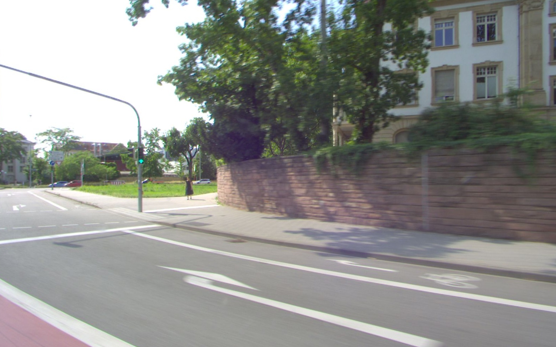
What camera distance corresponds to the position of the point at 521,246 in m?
7.88

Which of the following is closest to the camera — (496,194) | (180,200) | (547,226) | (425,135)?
(547,226)

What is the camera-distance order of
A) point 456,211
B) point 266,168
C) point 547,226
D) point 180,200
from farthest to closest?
point 180,200 > point 266,168 > point 456,211 > point 547,226

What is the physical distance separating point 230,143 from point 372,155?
809 cm

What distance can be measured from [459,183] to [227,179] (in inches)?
522

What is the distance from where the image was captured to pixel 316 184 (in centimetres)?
1275

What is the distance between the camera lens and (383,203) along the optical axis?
10.8 m

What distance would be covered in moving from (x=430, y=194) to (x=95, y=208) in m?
17.2

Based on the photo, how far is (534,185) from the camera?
26.7ft

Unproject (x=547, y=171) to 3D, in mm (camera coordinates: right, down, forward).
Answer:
(6291, -45, 8142)

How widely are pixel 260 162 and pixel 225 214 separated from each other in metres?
2.79

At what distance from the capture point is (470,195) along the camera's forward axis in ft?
30.0

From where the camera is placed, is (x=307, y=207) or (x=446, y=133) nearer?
(x=446, y=133)

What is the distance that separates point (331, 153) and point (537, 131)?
5.71 metres

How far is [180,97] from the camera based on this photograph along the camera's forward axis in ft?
41.1

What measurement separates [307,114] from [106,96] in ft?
31.1

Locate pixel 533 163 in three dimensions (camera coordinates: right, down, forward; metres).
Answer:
(6.04, -0.24, 8.24)

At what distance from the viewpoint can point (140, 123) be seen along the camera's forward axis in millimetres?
17477

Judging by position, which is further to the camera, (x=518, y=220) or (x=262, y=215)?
(x=262, y=215)

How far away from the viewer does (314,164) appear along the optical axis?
1285 cm

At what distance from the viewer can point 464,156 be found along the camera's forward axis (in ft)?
30.3

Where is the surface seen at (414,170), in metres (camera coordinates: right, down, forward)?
(3.94, -0.09, 10.03)

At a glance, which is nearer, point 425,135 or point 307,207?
point 425,135
